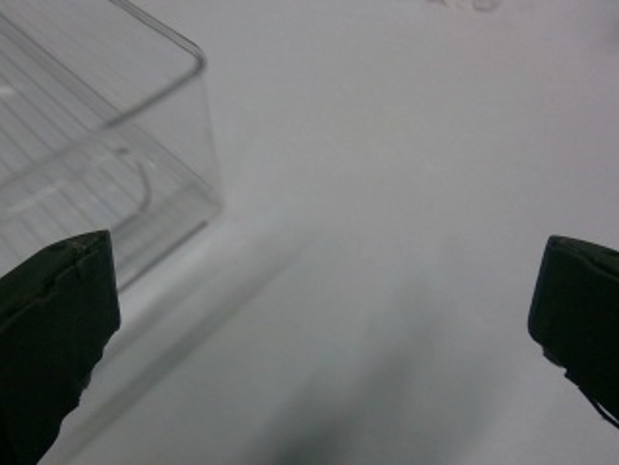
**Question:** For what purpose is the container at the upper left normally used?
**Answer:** Holding or storing items.

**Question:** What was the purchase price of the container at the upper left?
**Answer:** The photo cannot show that.

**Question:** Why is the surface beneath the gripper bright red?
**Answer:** The surface is not bright red; it is a pale white or grey.

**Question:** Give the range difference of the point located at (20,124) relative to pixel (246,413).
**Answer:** ~6.5 cm

